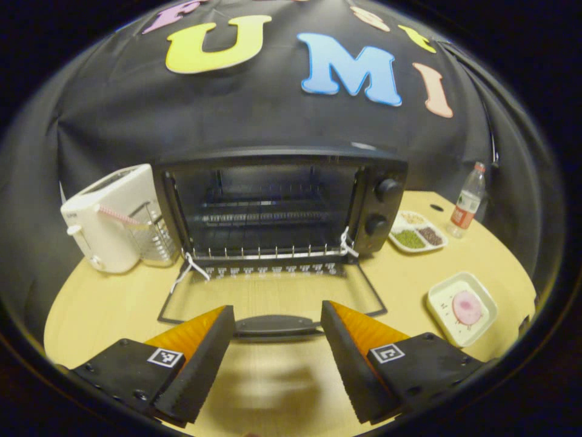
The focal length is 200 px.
[request] Which one is closer up, the spot at x=165, y=264 or the spot at x=395, y=306?
[reply] the spot at x=395, y=306
[request] Which one is closer up, the spot at x=201, y=267 or the spot at x=197, y=351?
[reply] the spot at x=197, y=351
[request] Please tell me the depth of the spot at x=160, y=257 as seen from the camera.
[reply] 283 millimeters
